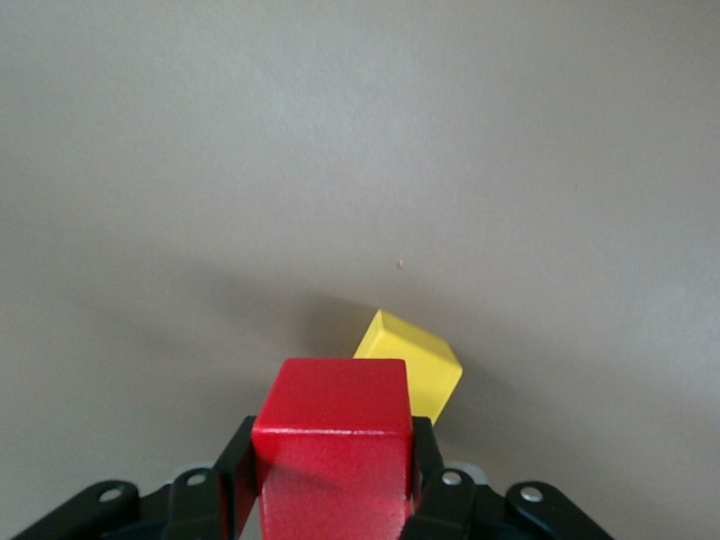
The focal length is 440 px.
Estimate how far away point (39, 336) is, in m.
0.275
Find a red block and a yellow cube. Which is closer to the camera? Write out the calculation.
Red block: at (333, 424), depth ≈ 14.0 cm
Yellow cube: at (390, 336), depth ≈ 22.3 cm
Comparison: 14.0 < 22.3
Closer to the camera: red block
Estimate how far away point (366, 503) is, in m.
0.143
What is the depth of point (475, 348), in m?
0.275
